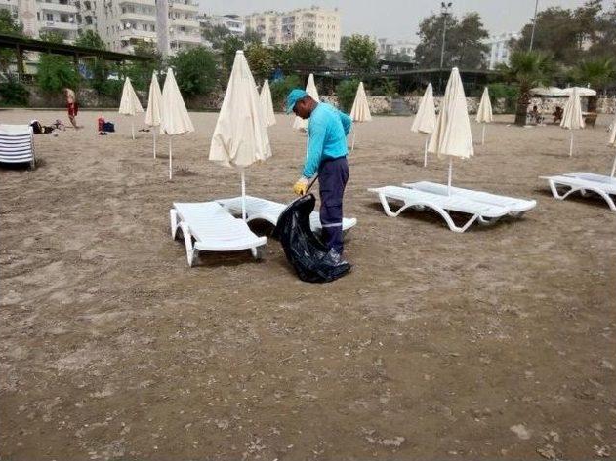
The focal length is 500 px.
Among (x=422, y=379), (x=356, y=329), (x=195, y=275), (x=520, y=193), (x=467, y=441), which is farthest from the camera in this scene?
(x=520, y=193)

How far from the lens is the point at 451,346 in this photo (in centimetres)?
352

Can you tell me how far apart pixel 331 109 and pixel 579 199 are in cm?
576

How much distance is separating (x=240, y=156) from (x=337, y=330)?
2.44 m

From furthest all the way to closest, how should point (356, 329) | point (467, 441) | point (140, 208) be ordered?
1. point (140, 208)
2. point (356, 329)
3. point (467, 441)

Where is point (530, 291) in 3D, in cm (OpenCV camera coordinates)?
(201, 56, 450)

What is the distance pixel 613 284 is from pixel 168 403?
4.20m

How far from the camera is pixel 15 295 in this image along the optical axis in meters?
4.36

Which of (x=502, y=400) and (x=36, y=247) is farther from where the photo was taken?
(x=36, y=247)

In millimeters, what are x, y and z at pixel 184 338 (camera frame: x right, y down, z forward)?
(-895, 783, 3601)

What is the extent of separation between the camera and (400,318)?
3.94 m

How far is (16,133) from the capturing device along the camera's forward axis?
9967 mm

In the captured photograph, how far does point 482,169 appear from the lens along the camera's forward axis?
39.0 ft

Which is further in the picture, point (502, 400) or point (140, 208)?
point (140, 208)

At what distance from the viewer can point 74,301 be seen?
425 cm

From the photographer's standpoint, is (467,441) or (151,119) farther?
(151,119)

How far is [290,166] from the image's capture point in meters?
11.9

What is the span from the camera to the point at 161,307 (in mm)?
4114

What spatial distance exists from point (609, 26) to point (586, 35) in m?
2.49

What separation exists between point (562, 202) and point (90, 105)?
34562 millimetres

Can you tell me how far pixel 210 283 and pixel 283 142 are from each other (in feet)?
41.2

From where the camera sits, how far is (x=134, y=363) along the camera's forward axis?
328cm

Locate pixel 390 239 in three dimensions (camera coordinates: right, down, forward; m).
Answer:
(1.01, 0.11, 6.12)
